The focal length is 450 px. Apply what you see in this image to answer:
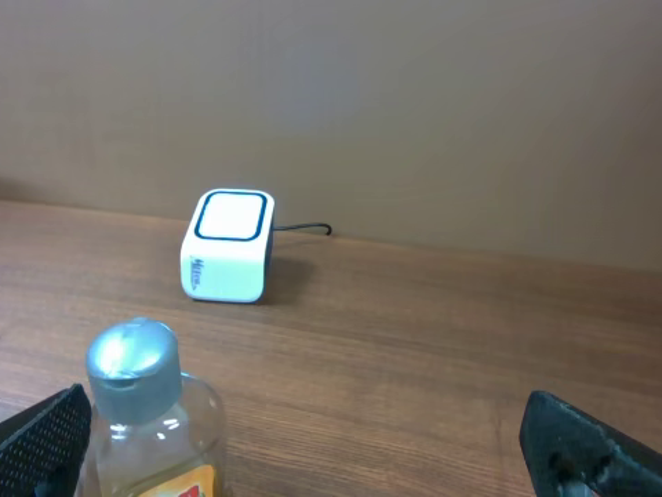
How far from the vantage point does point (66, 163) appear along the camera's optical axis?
68.0 cm

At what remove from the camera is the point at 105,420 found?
156 millimetres

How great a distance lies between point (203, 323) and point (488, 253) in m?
0.392

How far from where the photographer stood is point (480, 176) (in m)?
0.580

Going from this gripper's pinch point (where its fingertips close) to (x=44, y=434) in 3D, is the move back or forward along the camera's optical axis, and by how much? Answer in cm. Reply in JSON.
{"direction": "back", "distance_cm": 1.9}

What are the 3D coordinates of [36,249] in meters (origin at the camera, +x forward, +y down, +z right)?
(0.564, 0.001, -0.388)

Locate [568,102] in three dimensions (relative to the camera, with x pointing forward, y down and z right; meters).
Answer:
(0.527, -0.168, 0.273)

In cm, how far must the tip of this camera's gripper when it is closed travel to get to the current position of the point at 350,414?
26.8

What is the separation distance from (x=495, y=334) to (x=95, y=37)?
2.054 ft

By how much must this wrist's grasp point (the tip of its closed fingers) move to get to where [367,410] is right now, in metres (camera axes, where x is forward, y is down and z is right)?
(0.254, 0.091, 0.033)

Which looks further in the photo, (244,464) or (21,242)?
(21,242)

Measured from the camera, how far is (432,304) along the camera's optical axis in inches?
19.53

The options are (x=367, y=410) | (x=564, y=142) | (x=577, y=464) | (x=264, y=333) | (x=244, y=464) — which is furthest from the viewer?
(x=564, y=142)

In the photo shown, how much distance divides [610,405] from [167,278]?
0.451 metres

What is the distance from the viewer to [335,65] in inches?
21.78

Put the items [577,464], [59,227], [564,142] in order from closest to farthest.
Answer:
[577,464], [564,142], [59,227]

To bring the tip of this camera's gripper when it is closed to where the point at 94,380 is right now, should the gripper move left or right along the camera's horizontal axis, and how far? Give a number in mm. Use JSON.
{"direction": "left", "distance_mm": 75}

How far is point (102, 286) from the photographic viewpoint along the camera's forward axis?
491mm

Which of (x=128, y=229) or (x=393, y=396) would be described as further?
(x=128, y=229)

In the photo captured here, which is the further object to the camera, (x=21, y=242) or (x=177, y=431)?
(x=21, y=242)

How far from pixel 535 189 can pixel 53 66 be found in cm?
68.4

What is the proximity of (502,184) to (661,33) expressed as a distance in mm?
215

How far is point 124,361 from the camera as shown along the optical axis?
0.148 metres

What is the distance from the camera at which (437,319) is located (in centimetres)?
46.9

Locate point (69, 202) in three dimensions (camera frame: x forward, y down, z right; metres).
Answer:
(0.710, -0.076, -0.431)

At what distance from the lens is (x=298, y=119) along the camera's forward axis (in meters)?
0.589

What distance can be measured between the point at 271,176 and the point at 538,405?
56.9cm
